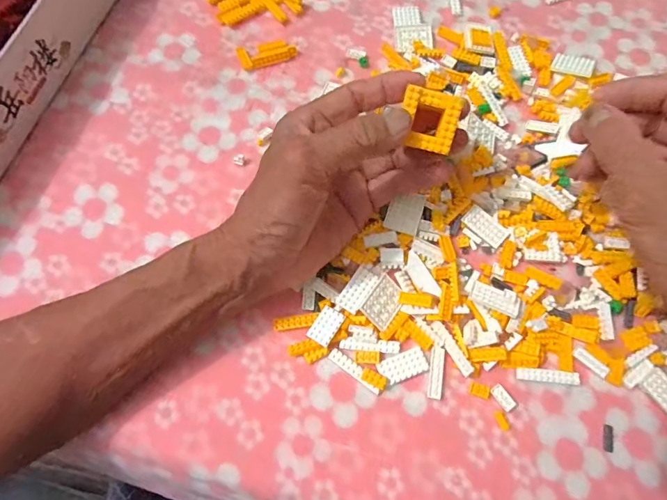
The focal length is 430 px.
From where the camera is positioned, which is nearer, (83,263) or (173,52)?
(83,263)

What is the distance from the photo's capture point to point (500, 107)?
35.1cm

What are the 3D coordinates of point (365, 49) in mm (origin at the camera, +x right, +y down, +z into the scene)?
(28, -175, 378)

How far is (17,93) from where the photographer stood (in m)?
0.319

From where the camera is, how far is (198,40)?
38.2 cm

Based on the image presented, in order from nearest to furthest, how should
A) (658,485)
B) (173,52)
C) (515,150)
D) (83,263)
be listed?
(658,485) < (83,263) < (515,150) < (173,52)

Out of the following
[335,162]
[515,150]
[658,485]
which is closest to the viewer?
[335,162]

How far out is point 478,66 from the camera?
36.6 cm

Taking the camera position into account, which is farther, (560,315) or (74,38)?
(74,38)

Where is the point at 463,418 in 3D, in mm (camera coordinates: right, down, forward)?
(82, 106, 274)

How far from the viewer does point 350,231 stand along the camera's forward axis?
0.295 metres

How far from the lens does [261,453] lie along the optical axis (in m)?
0.267

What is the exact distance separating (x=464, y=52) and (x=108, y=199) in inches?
12.29

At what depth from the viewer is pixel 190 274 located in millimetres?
241

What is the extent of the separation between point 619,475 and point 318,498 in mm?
183

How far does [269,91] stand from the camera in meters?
0.362

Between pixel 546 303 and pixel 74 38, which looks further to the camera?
pixel 74 38

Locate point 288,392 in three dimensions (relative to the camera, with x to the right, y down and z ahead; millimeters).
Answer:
(-29, 92, 279)

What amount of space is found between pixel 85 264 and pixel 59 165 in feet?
0.298

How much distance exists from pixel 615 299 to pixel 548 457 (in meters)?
0.115

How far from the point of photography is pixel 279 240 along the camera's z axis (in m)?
0.233

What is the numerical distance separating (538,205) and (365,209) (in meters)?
0.129

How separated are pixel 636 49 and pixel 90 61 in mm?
472
